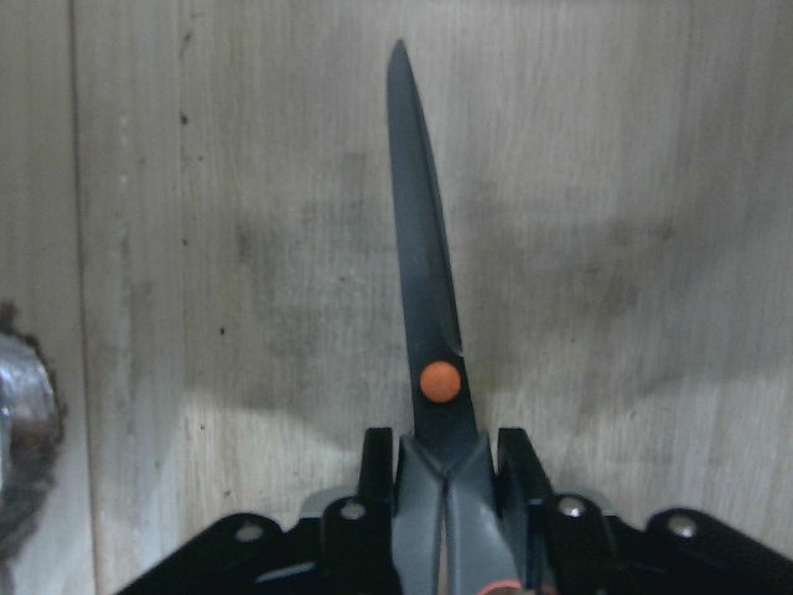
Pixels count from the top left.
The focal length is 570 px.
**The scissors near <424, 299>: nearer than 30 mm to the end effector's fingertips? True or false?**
False.

